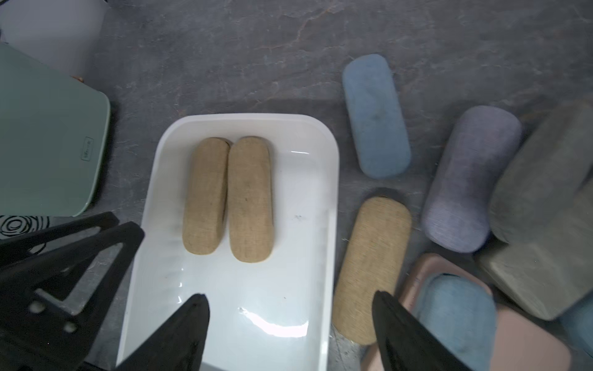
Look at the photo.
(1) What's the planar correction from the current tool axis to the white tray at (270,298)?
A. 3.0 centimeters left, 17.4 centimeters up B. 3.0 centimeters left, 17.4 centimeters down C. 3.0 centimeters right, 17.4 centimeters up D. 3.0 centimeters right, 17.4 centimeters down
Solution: B
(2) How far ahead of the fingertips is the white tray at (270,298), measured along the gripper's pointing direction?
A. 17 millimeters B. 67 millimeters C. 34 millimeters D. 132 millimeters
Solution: D
